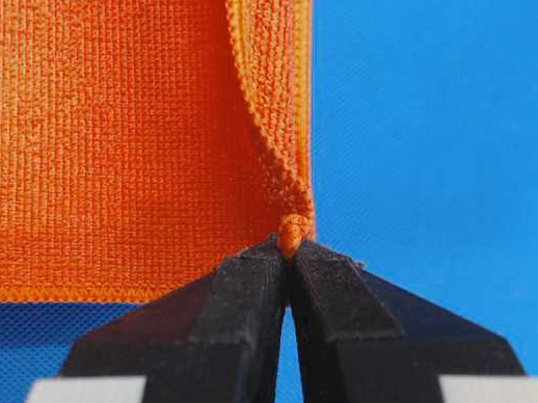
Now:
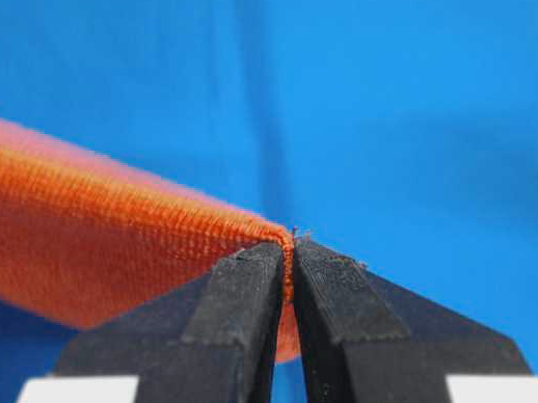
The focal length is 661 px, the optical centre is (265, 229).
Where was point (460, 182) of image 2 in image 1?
out of view
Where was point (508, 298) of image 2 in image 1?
out of view
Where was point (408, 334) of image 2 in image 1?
on the gripper
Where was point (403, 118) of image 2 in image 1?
out of view
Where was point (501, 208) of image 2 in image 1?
out of view
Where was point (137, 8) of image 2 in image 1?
out of view
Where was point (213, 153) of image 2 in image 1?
out of view
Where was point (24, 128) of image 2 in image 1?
out of view
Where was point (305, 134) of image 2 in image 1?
out of view
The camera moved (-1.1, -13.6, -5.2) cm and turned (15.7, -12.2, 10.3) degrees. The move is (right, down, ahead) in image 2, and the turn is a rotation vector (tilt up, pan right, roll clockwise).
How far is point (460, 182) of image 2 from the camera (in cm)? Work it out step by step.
Match in image 1: out of view, so can't triangulate
Estimated depth ~ 34.0 cm
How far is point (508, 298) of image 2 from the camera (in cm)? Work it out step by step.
Match in image 1: out of view, so can't triangulate
Estimated depth ~ 31.9 cm
